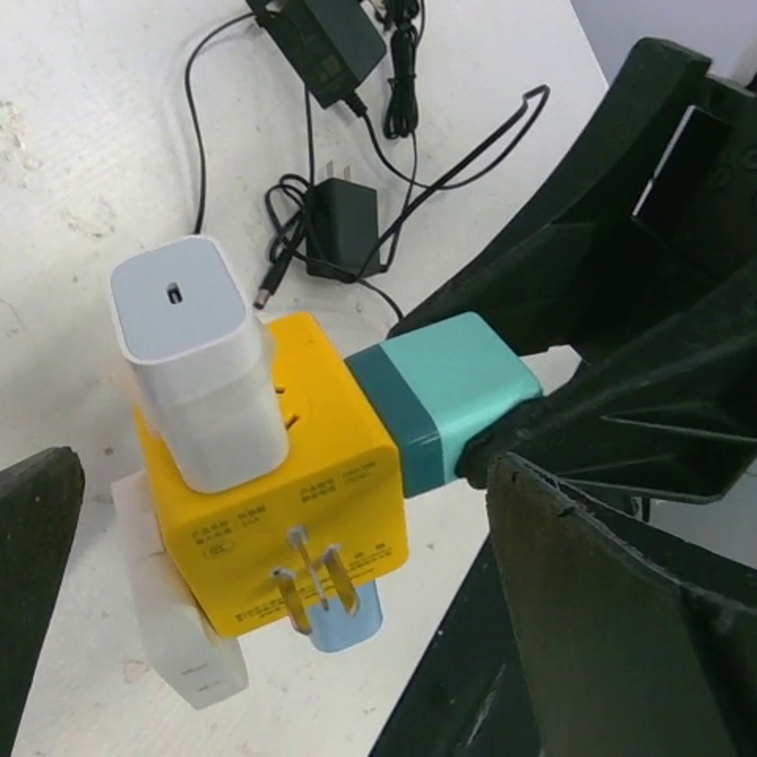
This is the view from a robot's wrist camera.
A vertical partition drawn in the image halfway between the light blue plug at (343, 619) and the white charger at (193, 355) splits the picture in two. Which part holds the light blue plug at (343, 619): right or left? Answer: Right
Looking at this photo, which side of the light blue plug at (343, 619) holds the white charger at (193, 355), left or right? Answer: Left
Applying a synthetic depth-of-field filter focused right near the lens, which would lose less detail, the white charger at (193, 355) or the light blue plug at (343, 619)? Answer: The white charger
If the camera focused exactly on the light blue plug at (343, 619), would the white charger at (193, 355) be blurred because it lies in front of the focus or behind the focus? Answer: In front of the focus
